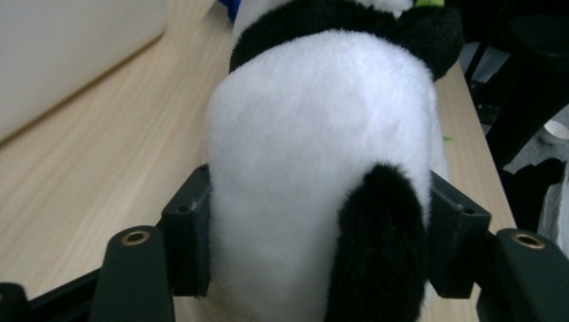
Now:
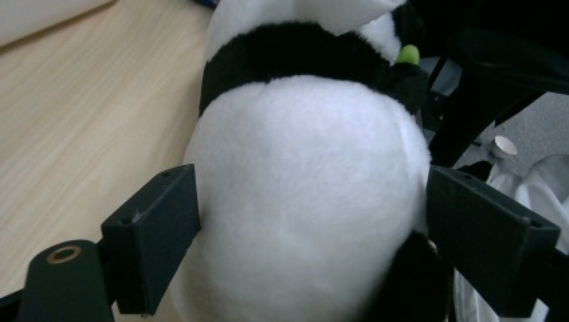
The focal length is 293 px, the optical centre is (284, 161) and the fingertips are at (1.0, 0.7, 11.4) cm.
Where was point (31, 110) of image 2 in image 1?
[102, 157]
